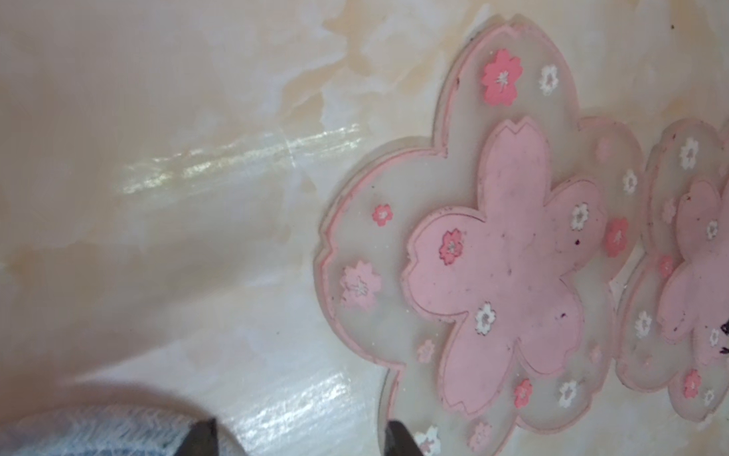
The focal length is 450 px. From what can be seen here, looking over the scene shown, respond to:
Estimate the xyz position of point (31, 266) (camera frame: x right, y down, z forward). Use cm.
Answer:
(-7.4, 0.8, 9.0)

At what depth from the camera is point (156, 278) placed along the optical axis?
0.105m

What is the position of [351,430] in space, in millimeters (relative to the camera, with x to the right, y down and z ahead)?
(-6, 59, 148)

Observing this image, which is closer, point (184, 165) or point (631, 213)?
point (184, 165)

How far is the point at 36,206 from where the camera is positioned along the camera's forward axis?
0.289 ft

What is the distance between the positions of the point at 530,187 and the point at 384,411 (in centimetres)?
9.1

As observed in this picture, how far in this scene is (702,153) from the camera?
0.775ft

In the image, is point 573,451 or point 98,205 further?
point 573,451

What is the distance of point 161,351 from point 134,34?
72mm

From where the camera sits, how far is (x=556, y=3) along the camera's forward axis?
0.164 metres

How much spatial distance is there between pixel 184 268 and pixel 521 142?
0.403ft

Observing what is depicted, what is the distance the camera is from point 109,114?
9.3cm

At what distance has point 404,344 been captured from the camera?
15.4 cm

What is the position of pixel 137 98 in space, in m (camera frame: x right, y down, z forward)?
(-0.053, -0.028, 0.095)

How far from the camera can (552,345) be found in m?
0.197

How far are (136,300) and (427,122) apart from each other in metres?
0.097

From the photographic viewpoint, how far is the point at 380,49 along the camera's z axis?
129 millimetres

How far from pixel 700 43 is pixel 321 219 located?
0.662 ft

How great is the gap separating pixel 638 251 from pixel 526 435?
9.1 cm

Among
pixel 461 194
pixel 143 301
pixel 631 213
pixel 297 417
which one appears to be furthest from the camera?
pixel 631 213

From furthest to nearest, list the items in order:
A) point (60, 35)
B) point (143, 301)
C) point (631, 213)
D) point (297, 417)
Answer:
point (631, 213), point (297, 417), point (143, 301), point (60, 35)

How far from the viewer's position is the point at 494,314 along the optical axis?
17.6 centimetres

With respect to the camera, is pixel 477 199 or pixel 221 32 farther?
pixel 477 199
